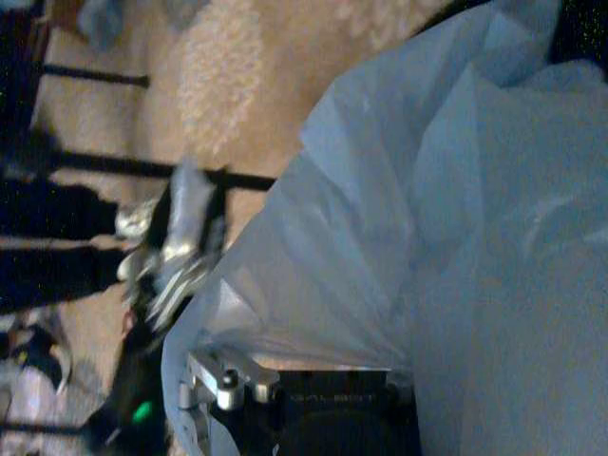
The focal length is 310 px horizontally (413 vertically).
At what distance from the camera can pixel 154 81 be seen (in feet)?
3.203

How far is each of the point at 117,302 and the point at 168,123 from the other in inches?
18.65

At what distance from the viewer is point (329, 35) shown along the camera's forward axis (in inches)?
24.98

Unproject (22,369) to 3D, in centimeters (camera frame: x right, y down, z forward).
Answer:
(-110.9, 39.0, 119.8)

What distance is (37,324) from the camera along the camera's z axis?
1242 mm

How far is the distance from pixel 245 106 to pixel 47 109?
1372 mm

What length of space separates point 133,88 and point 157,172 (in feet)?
2.692

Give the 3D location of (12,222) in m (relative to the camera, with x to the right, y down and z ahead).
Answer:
(-0.586, -0.019, 0.612)

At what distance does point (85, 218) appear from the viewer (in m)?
0.735

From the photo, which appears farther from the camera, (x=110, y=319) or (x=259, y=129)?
(x=110, y=319)

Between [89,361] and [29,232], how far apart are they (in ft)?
2.025

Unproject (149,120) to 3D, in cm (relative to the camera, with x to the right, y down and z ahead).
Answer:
(-49.7, -27.3, 97.2)

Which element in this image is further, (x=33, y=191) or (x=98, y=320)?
(x=98, y=320)

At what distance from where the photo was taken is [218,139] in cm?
79.2

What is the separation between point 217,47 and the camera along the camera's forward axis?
32.46 inches

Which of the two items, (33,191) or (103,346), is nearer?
(33,191)

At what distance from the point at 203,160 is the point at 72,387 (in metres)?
0.949

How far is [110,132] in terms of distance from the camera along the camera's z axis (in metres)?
1.110

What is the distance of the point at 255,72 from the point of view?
2.438 feet

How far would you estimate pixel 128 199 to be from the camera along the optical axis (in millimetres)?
1035

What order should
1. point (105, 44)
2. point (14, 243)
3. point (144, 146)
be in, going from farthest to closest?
point (105, 44), point (144, 146), point (14, 243)

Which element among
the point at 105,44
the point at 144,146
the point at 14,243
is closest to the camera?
the point at 14,243

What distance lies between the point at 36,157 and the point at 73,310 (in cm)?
115.3
